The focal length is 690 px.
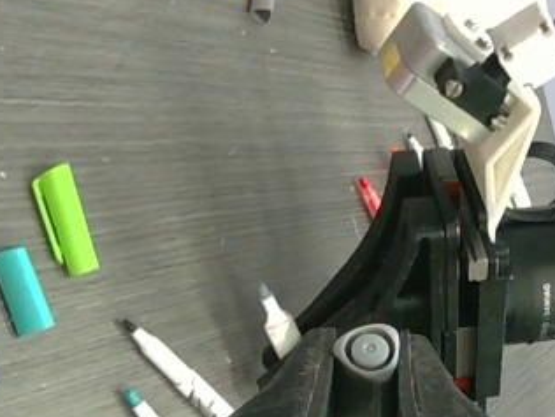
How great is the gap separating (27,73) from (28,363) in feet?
0.366

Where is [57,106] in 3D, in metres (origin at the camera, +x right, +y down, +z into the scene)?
(-0.086, -0.040, 0.290)

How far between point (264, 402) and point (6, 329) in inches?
6.95

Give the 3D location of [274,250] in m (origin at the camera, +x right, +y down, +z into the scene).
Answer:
(-0.001, 0.022, 0.356)

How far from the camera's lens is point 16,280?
0.819 feet

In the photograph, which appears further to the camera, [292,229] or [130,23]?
[292,229]

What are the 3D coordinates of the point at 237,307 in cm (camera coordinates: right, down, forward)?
(-1.8, 4.7, 32.8)

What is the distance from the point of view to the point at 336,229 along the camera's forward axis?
39.5 cm

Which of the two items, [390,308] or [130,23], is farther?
[130,23]

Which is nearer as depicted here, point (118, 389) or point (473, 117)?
point (473, 117)

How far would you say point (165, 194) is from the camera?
1.037ft

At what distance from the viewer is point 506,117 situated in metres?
0.221

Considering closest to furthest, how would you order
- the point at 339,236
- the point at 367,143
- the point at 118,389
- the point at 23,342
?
the point at 23,342
the point at 118,389
the point at 339,236
the point at 367,143

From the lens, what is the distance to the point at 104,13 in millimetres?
319

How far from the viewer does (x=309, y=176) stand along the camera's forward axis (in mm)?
391

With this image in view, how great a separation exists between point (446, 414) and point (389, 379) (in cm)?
2.5

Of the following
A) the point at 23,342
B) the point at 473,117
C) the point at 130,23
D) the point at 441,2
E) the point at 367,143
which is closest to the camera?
the point at 473,117

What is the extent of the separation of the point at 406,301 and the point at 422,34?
95 mm

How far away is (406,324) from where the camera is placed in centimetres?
25.8

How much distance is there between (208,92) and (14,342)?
156 mm

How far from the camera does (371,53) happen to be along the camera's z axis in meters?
0.443

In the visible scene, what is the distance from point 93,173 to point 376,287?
0.124 m

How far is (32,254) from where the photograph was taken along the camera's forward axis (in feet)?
0.870
